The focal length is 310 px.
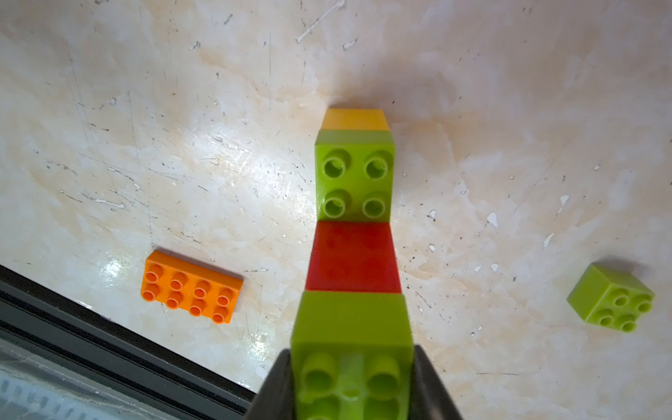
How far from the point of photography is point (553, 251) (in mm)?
203

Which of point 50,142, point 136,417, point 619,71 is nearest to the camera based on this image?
point 619,71

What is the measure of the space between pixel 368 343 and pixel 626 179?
20.0cm

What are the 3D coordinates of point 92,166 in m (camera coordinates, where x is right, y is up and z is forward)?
(-0.149, 0.025, 0.194)

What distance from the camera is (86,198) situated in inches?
8.04

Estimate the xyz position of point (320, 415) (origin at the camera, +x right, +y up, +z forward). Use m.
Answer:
(-0.004, -0.050, 0.084)

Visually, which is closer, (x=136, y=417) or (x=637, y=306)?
(x=637, y=306)

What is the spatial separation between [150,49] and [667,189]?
1.014 feet

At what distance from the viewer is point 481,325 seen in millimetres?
234

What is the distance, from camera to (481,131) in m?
0.17

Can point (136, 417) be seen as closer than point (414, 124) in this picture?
No

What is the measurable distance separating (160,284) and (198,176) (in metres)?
0.08

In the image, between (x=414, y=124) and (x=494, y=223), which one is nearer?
(x=414, y=124)

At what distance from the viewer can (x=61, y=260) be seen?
22.7 centimetres

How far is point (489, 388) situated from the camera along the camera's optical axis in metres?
0.26

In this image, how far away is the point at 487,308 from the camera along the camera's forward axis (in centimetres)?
22.6

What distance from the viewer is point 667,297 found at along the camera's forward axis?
0.21 meters

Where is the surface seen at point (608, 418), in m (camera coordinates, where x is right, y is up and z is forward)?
(0.239, -0.170, 0.272)

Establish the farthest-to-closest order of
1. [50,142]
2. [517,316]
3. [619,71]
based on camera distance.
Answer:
[517,316]
[50,142]
[619,71]

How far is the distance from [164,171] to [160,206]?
24mm

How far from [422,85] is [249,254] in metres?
0.15

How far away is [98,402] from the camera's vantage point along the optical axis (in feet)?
0.92

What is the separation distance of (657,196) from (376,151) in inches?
7.64
